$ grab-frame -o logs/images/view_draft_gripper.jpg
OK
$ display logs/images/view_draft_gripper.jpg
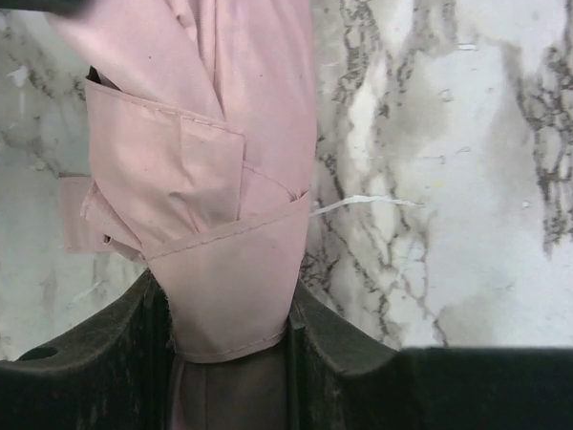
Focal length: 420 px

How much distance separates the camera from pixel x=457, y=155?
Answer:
15.5 cm
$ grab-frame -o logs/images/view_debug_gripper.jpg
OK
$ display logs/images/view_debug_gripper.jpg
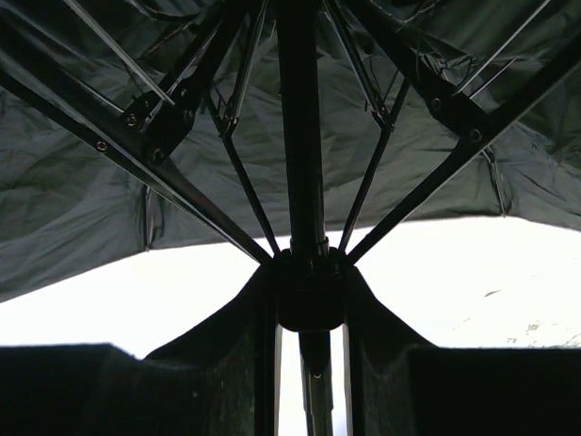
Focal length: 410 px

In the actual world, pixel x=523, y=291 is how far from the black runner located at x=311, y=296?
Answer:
63.7 cm
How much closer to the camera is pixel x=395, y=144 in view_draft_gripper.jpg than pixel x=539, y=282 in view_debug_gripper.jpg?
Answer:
45.3 cm
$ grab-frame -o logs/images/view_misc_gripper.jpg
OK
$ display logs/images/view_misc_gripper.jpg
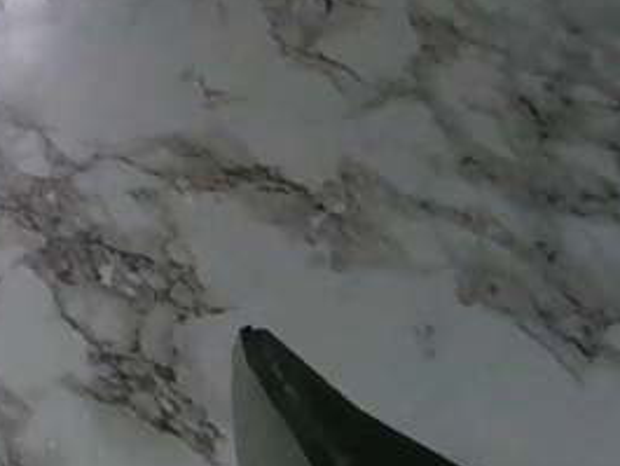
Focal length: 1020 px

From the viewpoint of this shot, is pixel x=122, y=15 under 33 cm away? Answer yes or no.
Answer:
no
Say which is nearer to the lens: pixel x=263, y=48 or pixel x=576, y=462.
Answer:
pixel x=576, y=462
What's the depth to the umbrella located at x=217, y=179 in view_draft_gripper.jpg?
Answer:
9.1 cm
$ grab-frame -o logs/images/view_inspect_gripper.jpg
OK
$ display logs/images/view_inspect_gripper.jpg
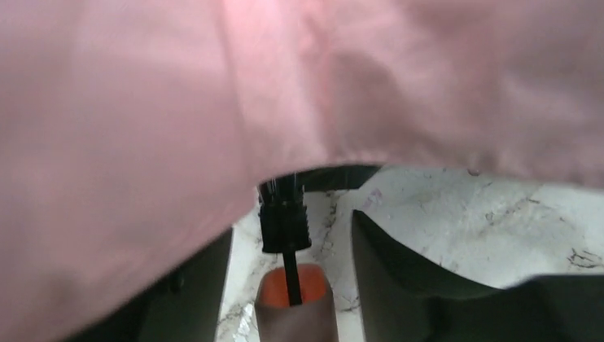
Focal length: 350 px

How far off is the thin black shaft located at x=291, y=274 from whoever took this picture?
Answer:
12.8 cm
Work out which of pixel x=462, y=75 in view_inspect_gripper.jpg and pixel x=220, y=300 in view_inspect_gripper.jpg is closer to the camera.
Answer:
pixel x=220, y=300 in view_inspect_gripper.jpg
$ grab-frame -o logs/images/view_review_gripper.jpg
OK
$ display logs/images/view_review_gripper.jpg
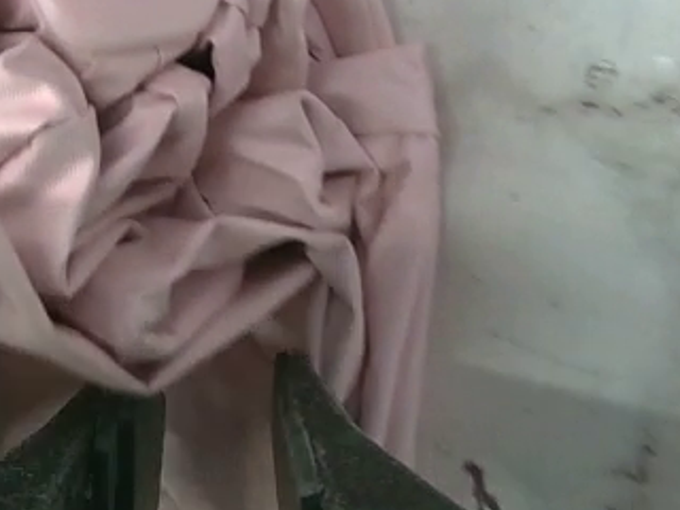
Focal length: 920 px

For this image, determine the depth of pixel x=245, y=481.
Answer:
14.9 cm
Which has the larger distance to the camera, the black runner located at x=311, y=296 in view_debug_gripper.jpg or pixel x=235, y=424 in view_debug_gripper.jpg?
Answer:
the black runner located at x=311, y=296 in view_debug_gripper.jpg
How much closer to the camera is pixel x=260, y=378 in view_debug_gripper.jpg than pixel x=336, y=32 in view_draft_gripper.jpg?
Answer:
5.6 cm
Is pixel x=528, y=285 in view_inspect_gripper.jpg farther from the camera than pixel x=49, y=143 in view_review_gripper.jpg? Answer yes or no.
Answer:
no
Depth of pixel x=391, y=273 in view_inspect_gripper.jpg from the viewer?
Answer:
8.2 cm
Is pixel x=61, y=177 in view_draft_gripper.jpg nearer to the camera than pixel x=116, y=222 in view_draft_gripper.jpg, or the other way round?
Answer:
pixel x=116, y=222 in view_draft_gripper.jpg
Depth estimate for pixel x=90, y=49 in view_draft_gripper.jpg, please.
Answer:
8.5 cm
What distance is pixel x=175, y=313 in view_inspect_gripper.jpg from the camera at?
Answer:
8.4 cm
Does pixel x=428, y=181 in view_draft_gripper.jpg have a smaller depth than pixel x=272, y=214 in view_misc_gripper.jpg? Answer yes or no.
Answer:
yes
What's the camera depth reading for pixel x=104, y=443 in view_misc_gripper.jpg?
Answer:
36.9 cm
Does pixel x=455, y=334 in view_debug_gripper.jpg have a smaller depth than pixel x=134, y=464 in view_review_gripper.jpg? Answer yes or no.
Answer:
no
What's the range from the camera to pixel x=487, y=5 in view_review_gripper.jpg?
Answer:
13.3 cm
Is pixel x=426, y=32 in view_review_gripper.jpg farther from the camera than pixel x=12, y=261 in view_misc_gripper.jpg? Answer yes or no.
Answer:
no
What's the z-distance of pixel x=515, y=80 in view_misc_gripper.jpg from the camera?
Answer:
38.8 cm
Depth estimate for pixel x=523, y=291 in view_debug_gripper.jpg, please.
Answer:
63.2 cm
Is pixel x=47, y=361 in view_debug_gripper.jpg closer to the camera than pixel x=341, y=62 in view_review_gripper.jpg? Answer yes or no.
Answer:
yes
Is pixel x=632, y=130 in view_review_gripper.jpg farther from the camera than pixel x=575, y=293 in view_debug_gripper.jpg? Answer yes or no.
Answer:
no
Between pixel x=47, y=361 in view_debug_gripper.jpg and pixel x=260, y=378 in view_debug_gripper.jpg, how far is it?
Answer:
6.5 cm
